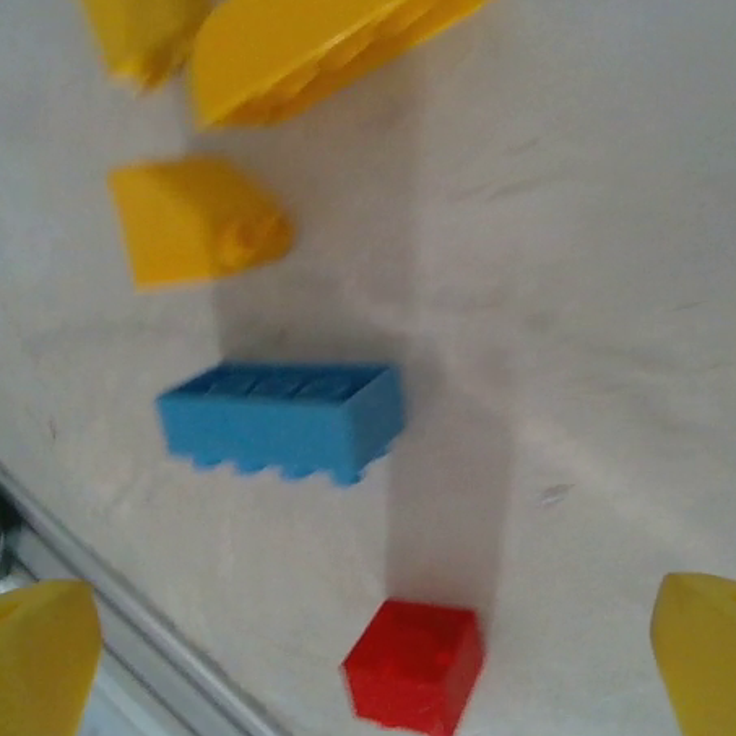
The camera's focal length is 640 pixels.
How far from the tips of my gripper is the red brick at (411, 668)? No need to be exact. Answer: 4 in
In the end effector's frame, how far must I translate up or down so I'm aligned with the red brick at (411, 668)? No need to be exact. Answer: down: 3 in
